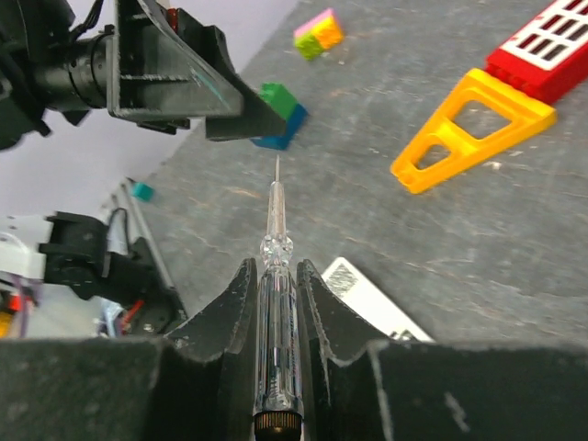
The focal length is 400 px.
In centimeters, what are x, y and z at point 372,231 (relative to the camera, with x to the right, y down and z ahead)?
(7.5, 1.0, 38.4)

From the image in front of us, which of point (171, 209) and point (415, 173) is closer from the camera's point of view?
point (415, 173)

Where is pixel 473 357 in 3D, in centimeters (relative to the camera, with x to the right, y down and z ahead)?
(1.5, 1.2, 3.4)

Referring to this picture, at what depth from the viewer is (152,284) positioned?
1.781 feet

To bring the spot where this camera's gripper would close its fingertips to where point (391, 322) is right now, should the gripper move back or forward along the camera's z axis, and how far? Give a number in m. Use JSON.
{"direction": "forward", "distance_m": 0.160}

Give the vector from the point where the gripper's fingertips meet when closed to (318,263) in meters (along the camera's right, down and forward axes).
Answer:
(0.030, 0.026, 0.255)

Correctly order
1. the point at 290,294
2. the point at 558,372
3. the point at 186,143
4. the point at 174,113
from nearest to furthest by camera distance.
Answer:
1. the point at 558,372
2. the point at 290,294
3. the point at 174,113
4. the point at 186,143

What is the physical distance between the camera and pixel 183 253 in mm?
555

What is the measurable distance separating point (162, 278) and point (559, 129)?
485 mm

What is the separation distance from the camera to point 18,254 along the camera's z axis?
429 mm

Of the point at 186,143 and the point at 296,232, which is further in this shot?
the point at 186,143

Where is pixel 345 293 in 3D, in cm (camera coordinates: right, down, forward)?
(4.4, 6.3, 34.3)

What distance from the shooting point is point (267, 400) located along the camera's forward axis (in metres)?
0.092

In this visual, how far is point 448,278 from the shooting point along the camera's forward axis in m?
0.319

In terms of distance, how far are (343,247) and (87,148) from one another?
56.5cm

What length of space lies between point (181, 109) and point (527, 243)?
0.870 feet

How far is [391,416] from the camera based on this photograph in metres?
0.033

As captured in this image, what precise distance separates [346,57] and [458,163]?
0.271 meters

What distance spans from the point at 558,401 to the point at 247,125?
1.089ft

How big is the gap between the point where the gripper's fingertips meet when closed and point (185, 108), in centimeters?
15.3

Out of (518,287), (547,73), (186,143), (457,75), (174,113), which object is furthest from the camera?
(186,143)

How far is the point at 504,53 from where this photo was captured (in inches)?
13.72

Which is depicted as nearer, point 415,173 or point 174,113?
point 174,113

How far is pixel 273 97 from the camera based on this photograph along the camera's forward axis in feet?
1.628

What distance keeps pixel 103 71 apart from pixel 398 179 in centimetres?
27.6

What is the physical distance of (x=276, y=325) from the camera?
113mm

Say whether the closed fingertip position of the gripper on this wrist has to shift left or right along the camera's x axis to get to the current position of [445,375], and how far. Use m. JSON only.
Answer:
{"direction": "right", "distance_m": 0.018}
